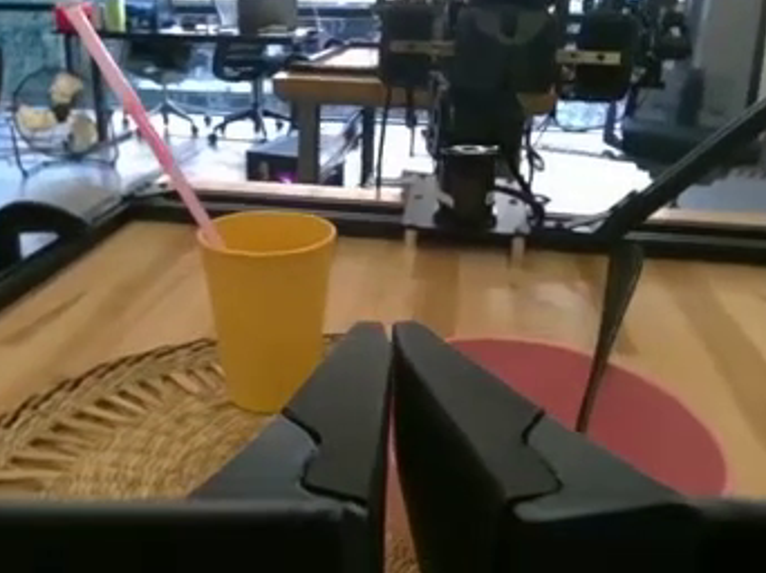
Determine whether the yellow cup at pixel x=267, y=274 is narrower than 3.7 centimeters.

No.

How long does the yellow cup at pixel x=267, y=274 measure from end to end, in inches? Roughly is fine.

5 inches end to end.

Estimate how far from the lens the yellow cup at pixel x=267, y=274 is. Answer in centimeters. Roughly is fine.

The depth is 39 centimeters.

